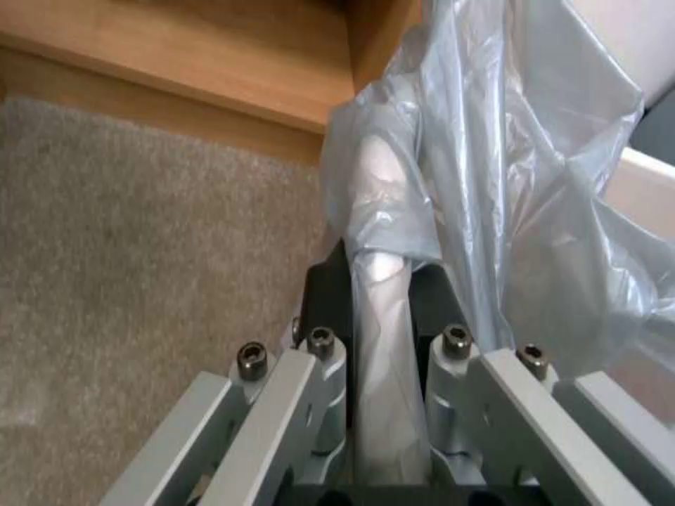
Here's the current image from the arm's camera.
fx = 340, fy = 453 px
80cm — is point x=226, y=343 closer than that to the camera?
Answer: Yep
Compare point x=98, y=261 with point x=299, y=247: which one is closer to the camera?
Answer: Point x=98, y=261
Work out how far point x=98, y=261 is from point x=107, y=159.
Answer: 8.8cm
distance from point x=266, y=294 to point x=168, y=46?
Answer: 22.1cm
